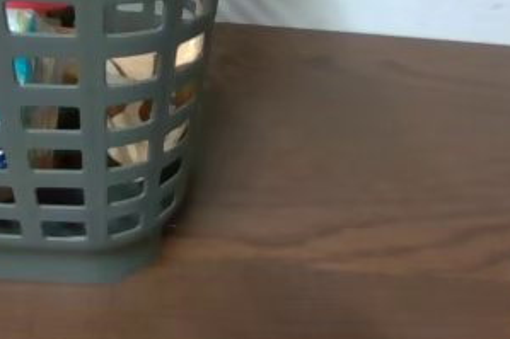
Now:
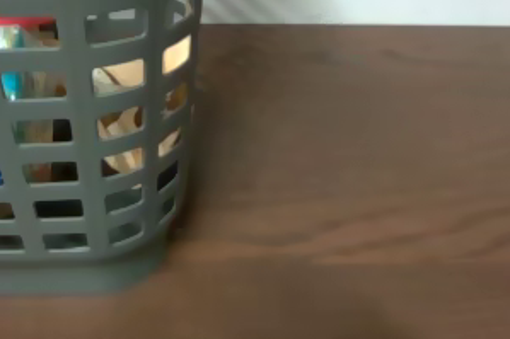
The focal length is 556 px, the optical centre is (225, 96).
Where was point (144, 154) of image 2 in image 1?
[149, 147]
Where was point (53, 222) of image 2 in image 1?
[53, 209]
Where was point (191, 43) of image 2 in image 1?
[205, 40]
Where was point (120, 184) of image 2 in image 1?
[123, 176]
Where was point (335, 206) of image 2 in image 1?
[331, 213]
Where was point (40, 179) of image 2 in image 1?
[43, 166]
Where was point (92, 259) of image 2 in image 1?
[89, 249]
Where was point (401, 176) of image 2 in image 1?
[398, 187]
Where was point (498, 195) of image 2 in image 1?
[494, 212]
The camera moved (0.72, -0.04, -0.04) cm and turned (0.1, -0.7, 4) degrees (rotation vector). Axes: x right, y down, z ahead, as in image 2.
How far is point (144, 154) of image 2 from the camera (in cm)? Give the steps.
Same point in image 1: (149, 147)
Lens distortion: small
Without the rotation = (149, 147) rotated by (-0.1, 0.7, -4) degrees = (160, 153)
Shift in x = 160 - 144 = 16 px
Pixels from centre = 160 - 225 = -65 px
Depth = (focal length * move right - pixels from centre * move ahead) / shift = (556 * 0.72 - (-65) * (-0.04)) / 16 = (400.32 - 2.6) / 16 = 397.72 / 16 = 24.9 cm
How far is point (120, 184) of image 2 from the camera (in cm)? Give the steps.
Same point in image 1: (123, 176)
Lens distortion: small
Without the rotation = (123, 176) rotated by (-0.1, 0.7, -4) degrees = (136, 183)
Shift in x = 136 - 120 = 16 px
Pixels from centre = 136 - 225 = -89 px
Depth = (focal length * move right - pixels from centre * move ahead) / shift = (556 * 0.72 - (-89) * (-0.04)) / 16 = (400.32 - 3.56) / 16 = 396.76 / 16 = 24.8 cm
